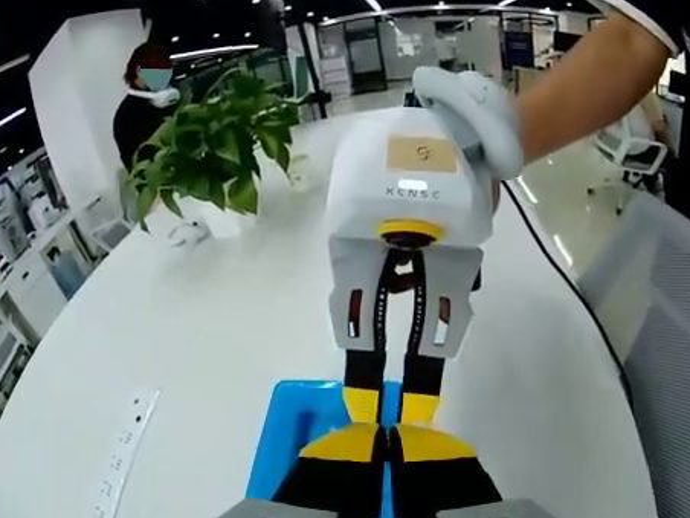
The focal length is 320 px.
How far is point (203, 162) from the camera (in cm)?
47.4
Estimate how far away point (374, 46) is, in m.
5.029
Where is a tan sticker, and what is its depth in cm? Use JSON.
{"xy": [411, 155], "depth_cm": 11.2}
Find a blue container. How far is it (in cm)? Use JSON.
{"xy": [306, 411], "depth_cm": 30.5}
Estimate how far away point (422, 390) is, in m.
0.172
